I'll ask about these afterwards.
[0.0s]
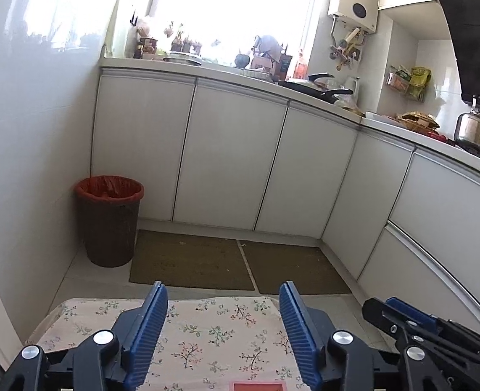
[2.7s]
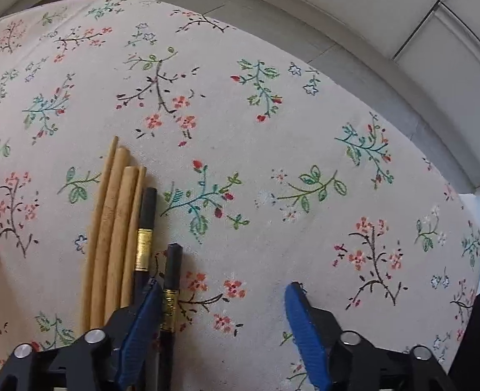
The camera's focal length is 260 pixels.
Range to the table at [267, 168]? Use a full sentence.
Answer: The range from the camera to the table at [267, 168] is 13.9cm.
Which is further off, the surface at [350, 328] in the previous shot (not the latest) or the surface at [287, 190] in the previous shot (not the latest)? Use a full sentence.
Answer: Ranking the surface at [350, 328] in the previous shot (not the latest) and the surface at [287, 190] in the previous shot (not the latest) by depth, the farther comes out as the surface at [287, 190] in the previous shot (not the latest).
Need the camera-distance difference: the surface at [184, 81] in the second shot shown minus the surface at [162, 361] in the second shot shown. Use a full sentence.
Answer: Along the viewing axis, the surface at [184, 81] in the second shot shown lies beyond the surface at [162, 361] in the second shot shown by 5.2cm.
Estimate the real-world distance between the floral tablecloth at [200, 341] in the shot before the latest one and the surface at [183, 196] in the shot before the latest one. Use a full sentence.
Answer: A straight line from the floral tablecloth at [200, 341] in the shot before the latest one to the surface at [183, 196] in the shot before the latest one would be 78.9cm long.
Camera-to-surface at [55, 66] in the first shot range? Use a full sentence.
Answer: The distance between the camera and the surface at [55, 66] in the first shot comes out to 48.9cm.
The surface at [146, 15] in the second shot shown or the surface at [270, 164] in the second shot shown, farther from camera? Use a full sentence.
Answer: Comparing the surface at [270, 164] in the second shot shown and the surface at [146, 15] in the second shot shown, the more distant object is the surface at [146, 15] in the second shot shown.
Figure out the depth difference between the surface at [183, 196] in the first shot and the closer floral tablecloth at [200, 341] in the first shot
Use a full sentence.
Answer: Along the viewing axis, the surface at [183, 196] in the first shot lies beyond the floral tablecloth at [200, 341] in the first shot by 72.3cm.
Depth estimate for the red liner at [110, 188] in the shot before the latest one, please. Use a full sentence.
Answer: The camera depth at the red liner at [110, 188] in the shot before the latest one is 96.1cm.
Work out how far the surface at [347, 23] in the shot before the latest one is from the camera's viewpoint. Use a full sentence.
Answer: The distance from the camera to the surface at [347, 23] in the shot before the latest one is 138.7cm.
